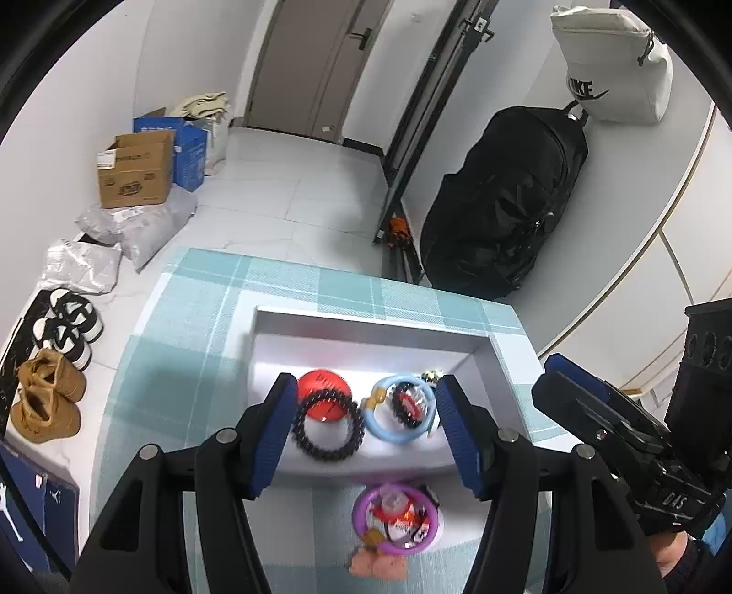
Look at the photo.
Looking at this photo, what's the depth of the surface at (229, 151)?
approximately 1.394 metres
distance camera the open grey box at pixel (364, 325)
approximately 0.184 metres
I'd like the distance from the camera to the red disc at pixel (325, 383).
approximately 0.200 metres
Next: depth of the black backpack at pixel (503, 206) minus depth of the teal plaid tablecloth at pixel (192, 366).
approximately 0.228 metres
What depth would a depth sensor at the camera report for the surface at (365, 442)?
approximately 0.185 metres
How far is the red disc at pixel (325, 383) located from the teal plaid tablecloth at pixel (192, 366)?
approximately 0.101 metres
